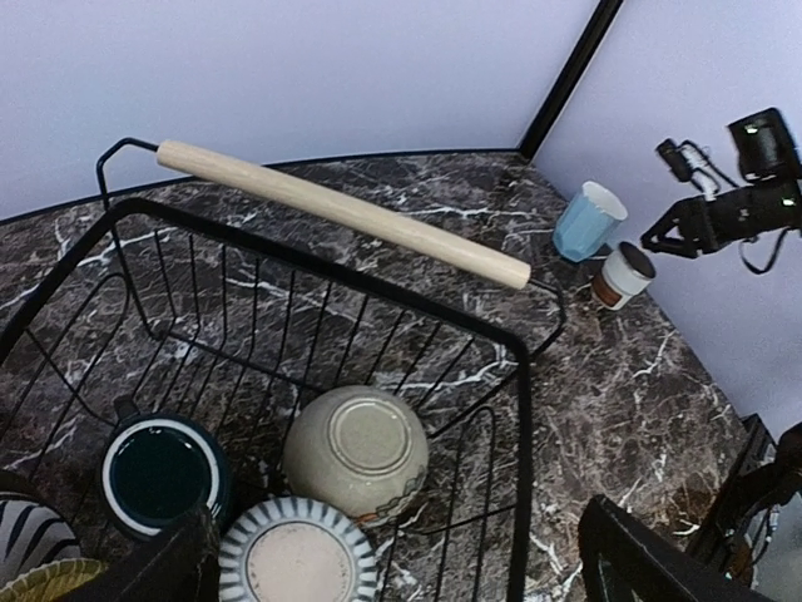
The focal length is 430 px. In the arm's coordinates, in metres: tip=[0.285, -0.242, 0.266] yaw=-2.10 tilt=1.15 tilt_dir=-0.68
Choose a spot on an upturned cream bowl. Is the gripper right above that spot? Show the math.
Upturned cream bowl: at (359, 449)
Going straight down, the gripper lands at: (312, 573)
Offset right in the picture ≈ 0.028 m
Offset up in the picture ≈ 0.086 m
Picture right, in the arm's axes = (cos(yaw), sin(yaw)) = (cos(-2.10), sin(-2.10)) = (-0.505, -0.863)
Picture up, in the arm's axes = (-sin(yaw), cos(yaw)) = (0.863, -0.505)
Move = offset right × picture right + offset up × picture up = 0.028 × (-0.505, -0.863) + 0.086 × (0.863, -0.505) = (0.060, -0.068) m
New position = tip + move = (0.285, -0.242) + (0.060, -0.068) = (0.345, -0.310) m
Length of the move = √(0.060² + (-0.068)²) = 0.091 m
Lined up (within 0.02 m)? 0.091 ≥ 0.02, so no
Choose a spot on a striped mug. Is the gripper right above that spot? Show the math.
Striped mug: at (298, 554)
Going straight down, the gripper lands at: (312, 573)
Offset right in the picture ≈ -0.008 m
Offset up in the picture ≈ 0.010 m
Picture right, in the arm's axes = (cos(yaw), sin(yaw)) = (cos(-2.10), sin(-2.10)) = (-0.505, -0.863)
Picture up, in the arm's axes = (-sin(yaw), cos(yaw)) = (0.863, -0.505)
Move = offset right × picture right + offset up × picture up = -0.008 × (-0.505, -0.863) + 0.010 × (0.863, -0.505) = (0.013, 0.002) m
New position = tip + move = (0.285, -0.242) + (0.013, 0.002) = (0.298, -0.240) m
Length of the move = √(0.013² + 0.002²) = 0.013 m
Lined up (within 0.02 m)? 0.013 < 0.02, so yes
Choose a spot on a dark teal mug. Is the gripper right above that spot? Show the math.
Dark teal mug: at (161, 474)
Going straight down, the gripper lands at: (312, 573)
Offset right in the picture ≈ -0.091 m
Offset up in the picture ≈ 0.043 m
Picture right, in the arm's axes = (cos(yaw), sin(yaw)) = (cos(-2.10), sin(-2.10)) = (-0.505, -0.863)
Picture up, in the arm's axes = (-sin(yaw), cos(yaw)) = (0.863, -0.505)
Move = offset right × picture right + offset up × picture up = -0.091 × (-0.505, -0.863) + 0.043 × (0.863, -0.505) = (0.083, 0.057) m
New position = tip + move = (0.285, -0.242) + (0.083, 0.057) = (0.368, -0.185) m
Length of the move = √(0.083² + 0.057²) = 0.101 m
Lined up (within 0.02 m)? 0.101 ≥ 0.02, so no
